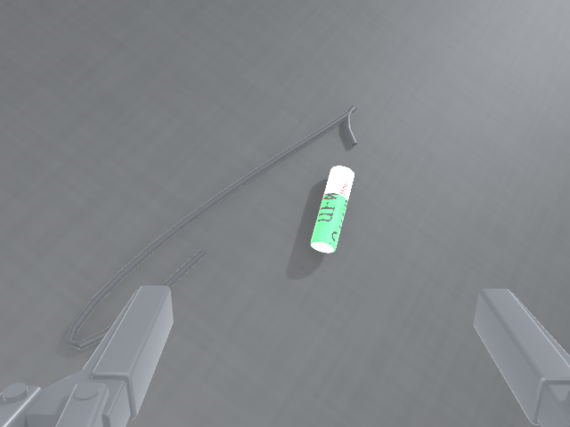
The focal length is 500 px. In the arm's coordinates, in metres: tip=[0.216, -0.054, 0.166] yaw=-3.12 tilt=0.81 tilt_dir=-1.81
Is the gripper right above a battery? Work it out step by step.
Battery: pixel (332, 210)
Going straight down, the gripper lands at: (252, 353)
Error right in the image: about 0.040 m
Error up in the image: about 0.077 m
Image right, in the arm's axes = (cos(yaw), sin(yaw)) = (cos(-3.12), sin(-3.12)) = (-1.000, -0.022)
Image up, in the arm's axes = (-sin(yaw), cos(yaw)) = (0.022, -1.000)
Move = error right * image right + error up * image up = 0.040 * (-1.000, -0.022) + 0.077 * (0.022, -1.000) = (-0.038, -0.078) m
Target = tip + move = (0.216, -0.054) + (-0.038, -0.078) = (0.178, -0.132) m
Length of the move = sqrt((-0.038)^2 + (-0.078)^2) = 0.087 m
Lined up (within 0.02 m)? 0.087 >= 0.02, so no
